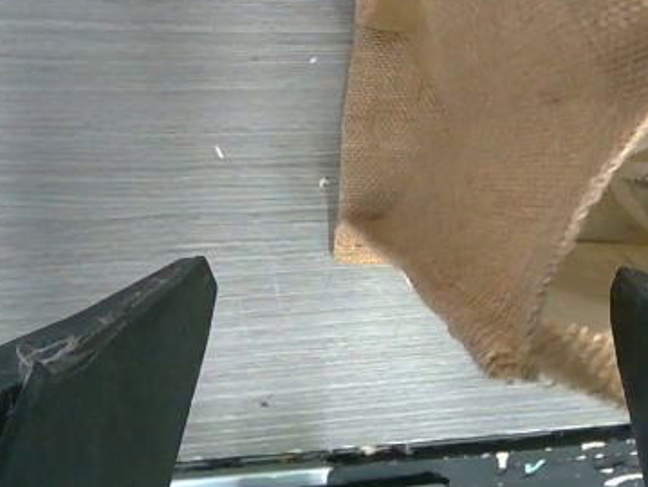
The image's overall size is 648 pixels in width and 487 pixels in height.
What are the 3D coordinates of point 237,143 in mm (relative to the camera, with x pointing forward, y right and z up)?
(380, -45, 53)

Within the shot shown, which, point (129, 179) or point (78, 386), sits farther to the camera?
point (129, 179)

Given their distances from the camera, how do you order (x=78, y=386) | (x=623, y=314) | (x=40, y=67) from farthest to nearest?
(x=40, y=67) > (x=623, y=314) > (x=78, y=386)

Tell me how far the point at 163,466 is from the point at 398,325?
28.0 centimetres

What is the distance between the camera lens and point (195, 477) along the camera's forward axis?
40.5 cm

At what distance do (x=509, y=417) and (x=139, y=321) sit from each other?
0.340 metres

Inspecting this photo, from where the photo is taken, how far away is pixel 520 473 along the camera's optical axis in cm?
41.9

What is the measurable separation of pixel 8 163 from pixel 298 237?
0.492ft

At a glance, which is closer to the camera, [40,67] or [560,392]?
[40,67]

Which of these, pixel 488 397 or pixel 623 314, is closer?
pixel 623 314

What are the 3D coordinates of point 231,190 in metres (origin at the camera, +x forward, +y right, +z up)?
(0.384, -0.048, 0.029)

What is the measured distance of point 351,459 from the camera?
41.2 cm

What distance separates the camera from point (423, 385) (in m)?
0.407

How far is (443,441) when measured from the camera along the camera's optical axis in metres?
0.414

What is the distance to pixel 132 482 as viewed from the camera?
0.116 meters

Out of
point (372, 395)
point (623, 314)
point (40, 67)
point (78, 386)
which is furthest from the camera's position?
point (372, 395)

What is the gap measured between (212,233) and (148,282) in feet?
0.839

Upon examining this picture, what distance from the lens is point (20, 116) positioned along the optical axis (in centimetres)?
37.2

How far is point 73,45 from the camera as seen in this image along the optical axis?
14.49 inches

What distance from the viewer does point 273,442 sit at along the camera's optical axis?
1.333ft

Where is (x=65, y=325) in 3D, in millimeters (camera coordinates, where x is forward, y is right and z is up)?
(110, -37, -12)

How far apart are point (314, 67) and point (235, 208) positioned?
86 millimetres

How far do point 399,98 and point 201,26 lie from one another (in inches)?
4.35
